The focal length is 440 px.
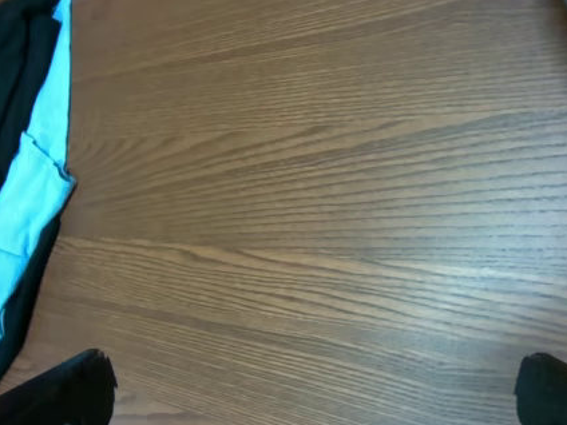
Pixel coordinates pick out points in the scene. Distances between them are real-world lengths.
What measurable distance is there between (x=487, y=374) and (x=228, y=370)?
232 mm

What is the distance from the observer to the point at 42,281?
0.578m

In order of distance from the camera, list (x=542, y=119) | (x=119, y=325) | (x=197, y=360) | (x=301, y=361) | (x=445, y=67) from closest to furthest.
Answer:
(x=542, y=119), (x=445, y=67), (x=301, y=361), (x=197, y=360), (x=119, y=325)

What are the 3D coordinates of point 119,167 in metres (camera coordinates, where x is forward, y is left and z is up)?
(0.534, 0.195, 0.054)

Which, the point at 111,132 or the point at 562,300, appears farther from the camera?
the point at 111,132

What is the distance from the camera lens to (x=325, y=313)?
1.223 feet

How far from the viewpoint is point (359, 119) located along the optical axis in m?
0.384

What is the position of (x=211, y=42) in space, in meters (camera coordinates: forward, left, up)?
(0.489, 0.079, 0.190)

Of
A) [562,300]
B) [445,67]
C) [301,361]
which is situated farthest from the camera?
[301,361]

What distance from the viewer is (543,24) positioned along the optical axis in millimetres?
316

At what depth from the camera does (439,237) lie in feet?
1.094

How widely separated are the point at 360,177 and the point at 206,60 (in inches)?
9.22

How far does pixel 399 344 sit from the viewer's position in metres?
0.337

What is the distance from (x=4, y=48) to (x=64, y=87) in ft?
0.410

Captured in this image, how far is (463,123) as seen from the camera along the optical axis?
0.336 metres

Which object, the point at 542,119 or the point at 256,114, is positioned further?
the point at 256,114

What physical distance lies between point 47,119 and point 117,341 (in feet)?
1.074

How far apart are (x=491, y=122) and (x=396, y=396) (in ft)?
0.743

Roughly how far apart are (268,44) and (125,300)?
319 mm

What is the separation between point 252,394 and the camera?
0.398 metres

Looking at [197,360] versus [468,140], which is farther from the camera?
[197,360]

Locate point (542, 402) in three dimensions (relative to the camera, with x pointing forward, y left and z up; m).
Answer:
(0.081, -0.051, -0.038)

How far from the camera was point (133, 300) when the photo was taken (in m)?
0.491
